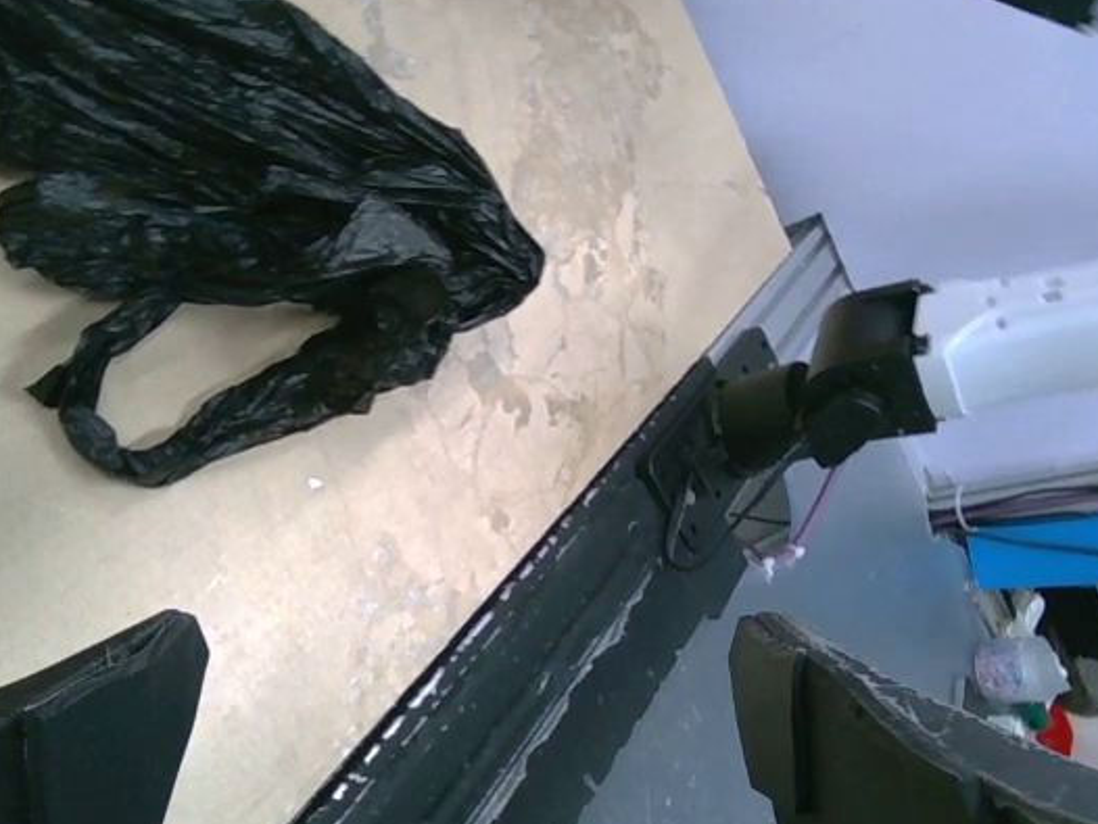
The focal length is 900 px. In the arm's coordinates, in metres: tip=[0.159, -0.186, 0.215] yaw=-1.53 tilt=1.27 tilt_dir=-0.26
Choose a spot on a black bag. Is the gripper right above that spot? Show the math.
Black bag: pixel (243, 184)
Spot straight below the gripper: (53, 694)
Error right in the picture ≈ 0.016 m
Error up in the picture ≈ 0.171 m
Picture right, in the arm's axes = (cos(yaw), sin(yaw)) = (cos(-1.53), sin(-1.53)) = (0.041, -0.999)
Picture up, in the arm's axes = (-sin(yaw), cos(yaw)) = (0.999, 0.041)
Move = error right * picture right + error up * picture up = 0.016 * (0.041, -0.999) + 0.171 * (0.999, 0.041) = (0.171, -0.009) m
Goal = tip + move = (0.159, -0.186) + (0.171, -0.009) = (0.330, -0.195) m
Length of the move = sqrt(0.171^2 + (-0.009)^2) = 0.171 m
Lined up (within 0.02 m)? 0.171 >= 0.02, so no
